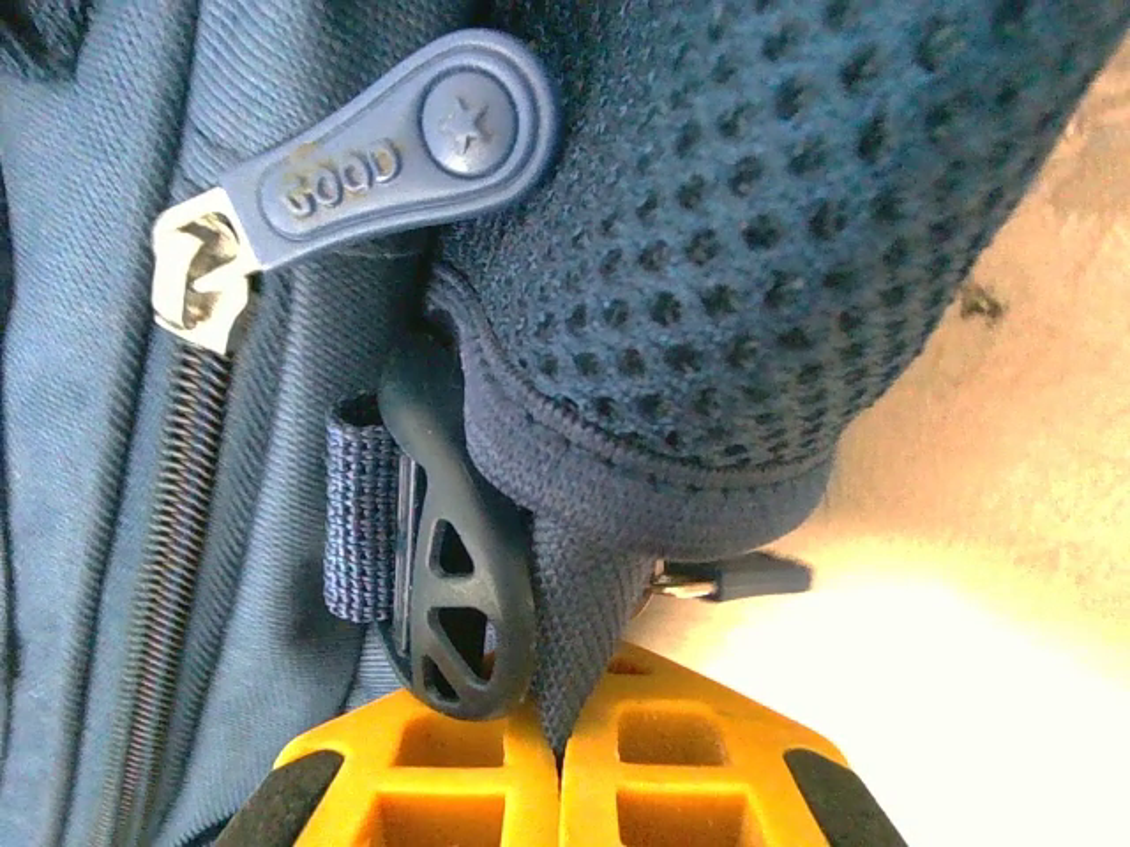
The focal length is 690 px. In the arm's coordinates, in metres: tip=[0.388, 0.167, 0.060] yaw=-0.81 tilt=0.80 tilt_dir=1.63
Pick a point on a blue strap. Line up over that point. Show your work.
Blue strap: pixel (562, 618)
Spot straight below the gripper: (710, 622)
Gap right in the image ≈ 0.017 m (measured parallel to the ground, though from here the point appears left of the landing spot)
Gap up in the image ≈ 0.017 m
Image right, in the arm's axes = (cos(yaw), sin(yaw)) = (cos(-0.81), sin(-0.81)) = (0.689, -0.724)
Image up, in the arm's axes = (-sin(yaw), cos(yaw)) = (0.724, 0.689)
Move = gap right * image right + gap up * image up = 0.017 * (0.689, -0.724) + 0.017 * (0.724, 0.689) = (0.024, -0.001) m
New position = tip + move = (0.388, 0.167) + (0.024, -0.001) = (0.412, 0.166) m
Length of the move = sqrt(0.024^2 + (-0.001)^2) = 0.024 m
Lined up before moving (within 0.02 m)? 0.024 >= 0.02, so no
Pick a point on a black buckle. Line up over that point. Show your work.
Black buckle: pixel (451, 600)
Spot straight below the gripper: (710, 622)
Gap right in the image ≈ 0.007 m (measured parallel to the ground, though from here the point appears left of the landing spot)
Gap up in the image ≈ 0.018 m
Image right, in the arm's axes = (cos(yaw), sin(yaw)) = (cos(-0.81), sin(-0.81)) = (0.689, -0.724)
Image up, in the arm's axes = (-sin(yaw), cos(yaw)) = (0.724, 0.689)
Move = gap right * image right + gap up * image up = 0.007 * (0.689, -0.724) + 0.018 * (0.724, 0.689) = (0.018, 0.007) m
New position = tip + move = (0.388, 0.167) + (0.018, 0.007) = (0.406, 0.174) m
Length of the move = sqrt(0.018^2 + 0.007^2) = 0.019 m
Lined up before moving (within 0.02 m)? 0.019 < 0.02, so yes
